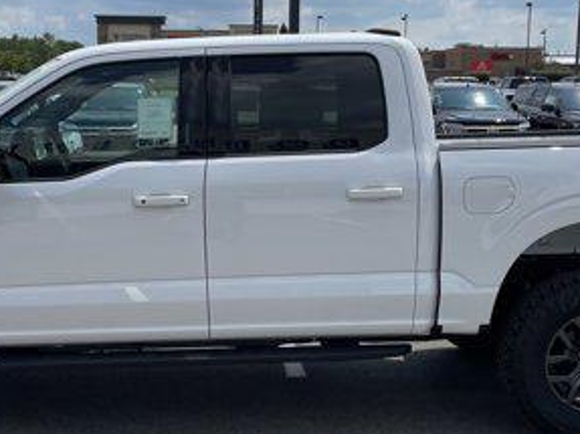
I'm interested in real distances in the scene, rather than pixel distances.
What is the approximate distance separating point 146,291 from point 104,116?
865 mm

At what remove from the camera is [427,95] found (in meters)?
5.07

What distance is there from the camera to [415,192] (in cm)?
491

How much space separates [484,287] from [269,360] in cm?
108

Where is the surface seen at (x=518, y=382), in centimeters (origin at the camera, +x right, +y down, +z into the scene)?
(109, 79, 507)

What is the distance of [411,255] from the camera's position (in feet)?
16.3

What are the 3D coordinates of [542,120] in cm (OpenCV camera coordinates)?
(492, -190, 2066)

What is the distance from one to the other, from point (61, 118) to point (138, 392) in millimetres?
1826

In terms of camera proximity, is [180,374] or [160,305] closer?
[160,305]

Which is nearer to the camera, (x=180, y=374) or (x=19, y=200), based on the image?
(x=19, y=200)

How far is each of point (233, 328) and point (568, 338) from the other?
1.61 metres

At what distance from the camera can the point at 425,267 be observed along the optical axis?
4980 mm

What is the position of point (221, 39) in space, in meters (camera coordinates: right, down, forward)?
(-0.34, -0.87, 5.11)

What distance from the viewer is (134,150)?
16.1 feet

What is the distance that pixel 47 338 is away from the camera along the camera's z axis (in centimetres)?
489

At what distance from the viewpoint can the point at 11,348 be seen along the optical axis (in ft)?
16.5

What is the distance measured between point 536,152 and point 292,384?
2.09 m

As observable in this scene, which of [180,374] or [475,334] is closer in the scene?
[475,334]

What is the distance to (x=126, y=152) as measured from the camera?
4918 mm

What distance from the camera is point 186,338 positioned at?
4.95 m

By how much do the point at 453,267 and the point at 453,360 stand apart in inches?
76.8
